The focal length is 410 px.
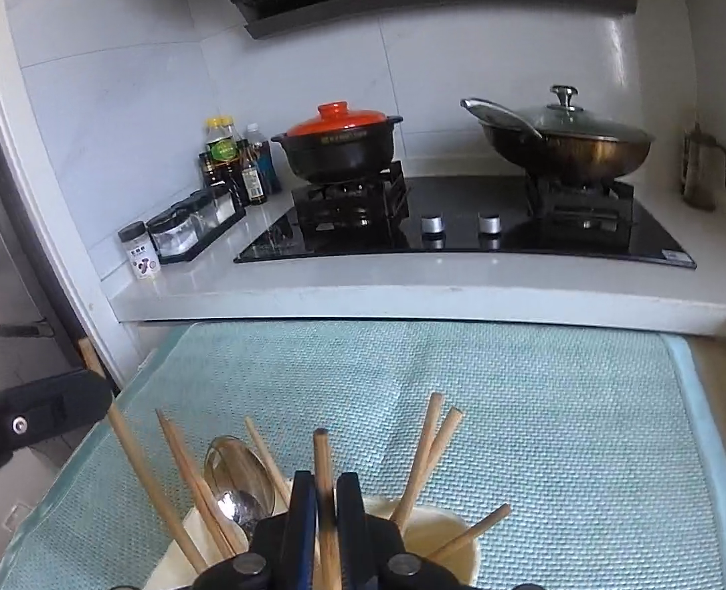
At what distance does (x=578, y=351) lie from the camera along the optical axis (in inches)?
17.37

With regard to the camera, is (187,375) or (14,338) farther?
(14,338)

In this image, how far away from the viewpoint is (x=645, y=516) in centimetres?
25.5

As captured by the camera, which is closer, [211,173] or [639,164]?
[639,164]

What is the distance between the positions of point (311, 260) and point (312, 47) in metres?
0.640

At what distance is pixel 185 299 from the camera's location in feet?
2.066

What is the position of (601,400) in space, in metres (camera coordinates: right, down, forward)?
(0.258, 0.099, 0.378)

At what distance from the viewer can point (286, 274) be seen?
0.608 metres

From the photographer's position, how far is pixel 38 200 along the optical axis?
52.5cm

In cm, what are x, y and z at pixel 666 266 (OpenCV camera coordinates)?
(44.2, -6.5, 48.3)

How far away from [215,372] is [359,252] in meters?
0.277

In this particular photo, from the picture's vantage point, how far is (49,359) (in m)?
0.774

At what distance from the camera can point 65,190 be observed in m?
0.584

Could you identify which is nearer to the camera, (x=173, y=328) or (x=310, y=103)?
(x=173, y=328)

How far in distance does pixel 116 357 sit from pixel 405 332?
56.2 cm

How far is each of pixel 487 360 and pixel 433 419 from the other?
28.6 cm

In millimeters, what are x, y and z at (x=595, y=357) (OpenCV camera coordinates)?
(278, 61, 429)

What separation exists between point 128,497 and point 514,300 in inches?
19.89

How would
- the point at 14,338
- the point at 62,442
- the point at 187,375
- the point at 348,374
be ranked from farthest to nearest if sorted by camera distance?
the point at 62,442
the point at 14,338
the point at 187,375
the point at 348,374

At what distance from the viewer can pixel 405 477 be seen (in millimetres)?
342

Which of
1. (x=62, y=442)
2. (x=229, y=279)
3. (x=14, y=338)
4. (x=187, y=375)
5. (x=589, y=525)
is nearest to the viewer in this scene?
(x=589, y=525)

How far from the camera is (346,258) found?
62.0 centimetres

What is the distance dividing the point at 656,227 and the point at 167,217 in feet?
2.970
